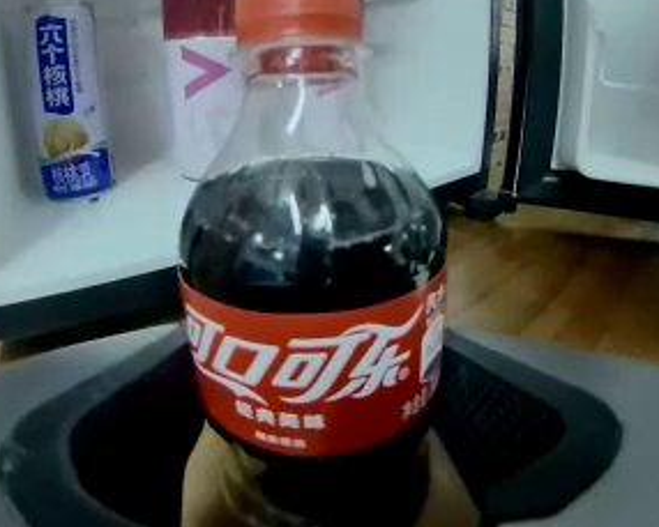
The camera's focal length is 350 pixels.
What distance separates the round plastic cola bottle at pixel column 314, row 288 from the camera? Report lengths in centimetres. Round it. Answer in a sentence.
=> The camera is separated from the round plastic cola bottle at pixel column 314, row 288 by 8 centimetres.
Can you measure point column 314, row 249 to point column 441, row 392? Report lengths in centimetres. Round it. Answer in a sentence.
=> distance from point column 314, row 249 to point column 441, row 392 is roughly 7 centimetres
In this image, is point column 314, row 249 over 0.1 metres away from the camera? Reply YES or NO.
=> NO
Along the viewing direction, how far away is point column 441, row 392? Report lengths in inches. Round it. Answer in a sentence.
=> From where the picture was taken, point column 441, row 392 is about 5 inches away.
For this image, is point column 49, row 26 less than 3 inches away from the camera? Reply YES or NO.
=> NO
